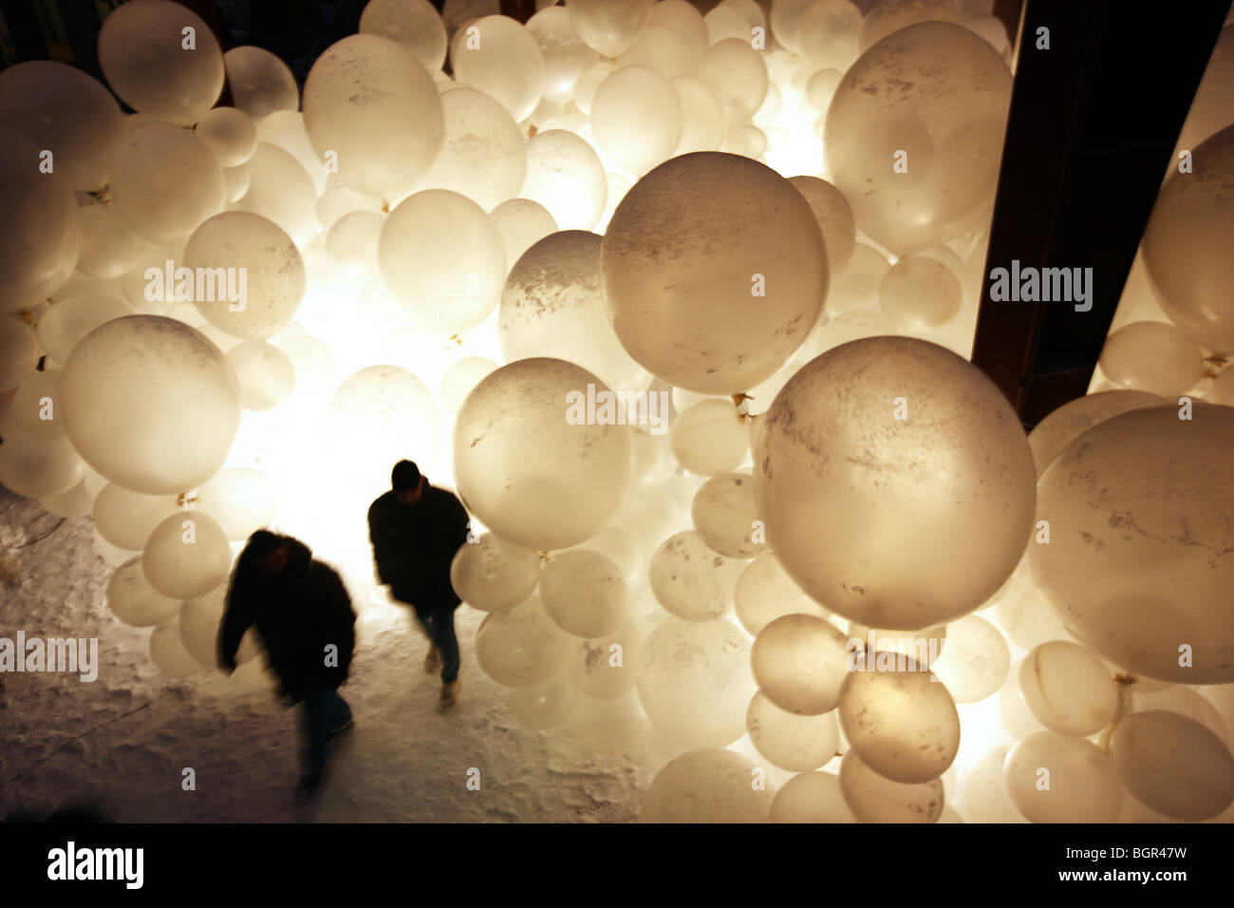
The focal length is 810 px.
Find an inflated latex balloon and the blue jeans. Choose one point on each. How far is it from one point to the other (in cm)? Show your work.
Inflated latex balloon: at (895, 483), depth: about 256.9 cm
Blue jeans: at (321, 727), depth: about 456.8 cm
Gap across the image: about 294.2 cm
Depth gap = 456.8 - 256.9 = 199.9 cm
Straight-line distance = sqrt(gap across the image^2 + depth gap^2) = sqrt(294.2^2 + 199.9^2) = 355.7 cm
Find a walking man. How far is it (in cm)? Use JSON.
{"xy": [295, 636], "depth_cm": 430.9}
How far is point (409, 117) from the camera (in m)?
4.277
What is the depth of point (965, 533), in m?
2.580
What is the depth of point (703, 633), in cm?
375.6
